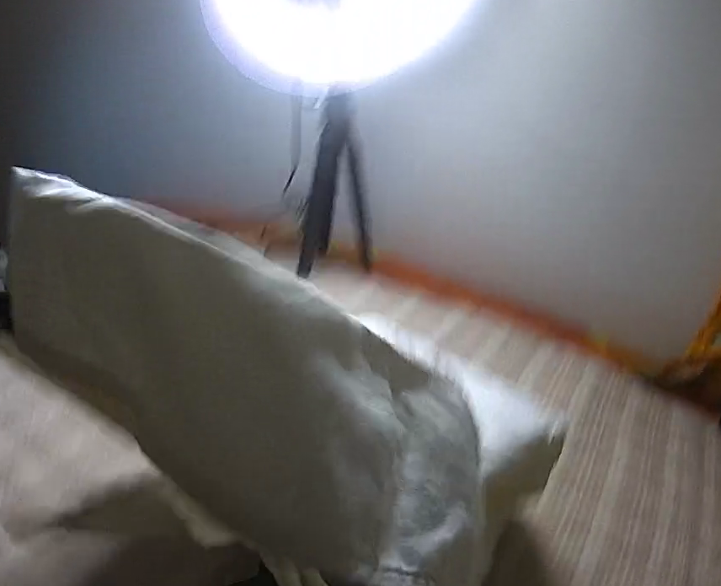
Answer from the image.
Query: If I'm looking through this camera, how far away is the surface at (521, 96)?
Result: 54.8 cm
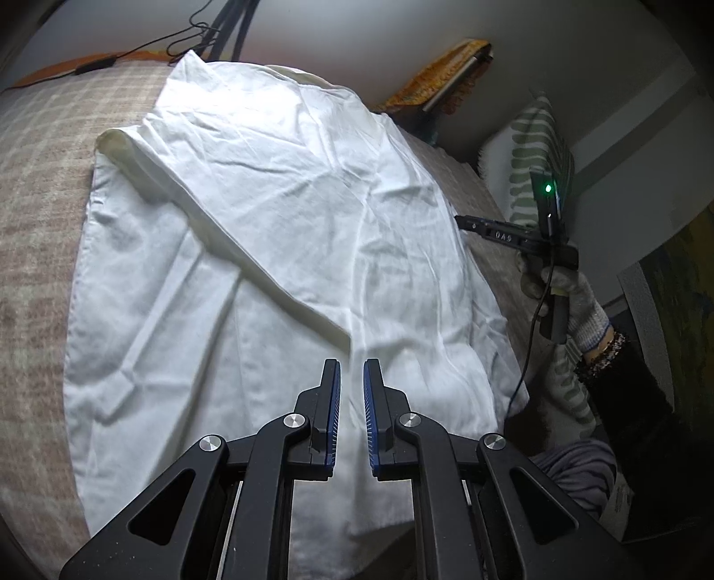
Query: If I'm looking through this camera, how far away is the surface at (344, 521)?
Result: 12.2 cm
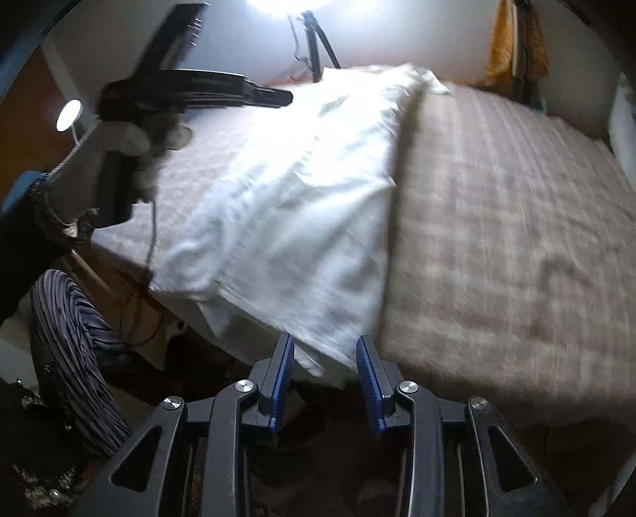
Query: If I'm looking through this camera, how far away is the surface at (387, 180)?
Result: 19.7 cm
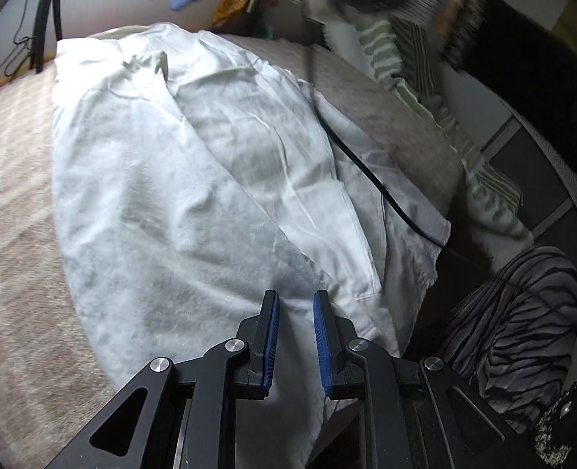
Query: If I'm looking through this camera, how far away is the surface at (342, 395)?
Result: 6.4 cm
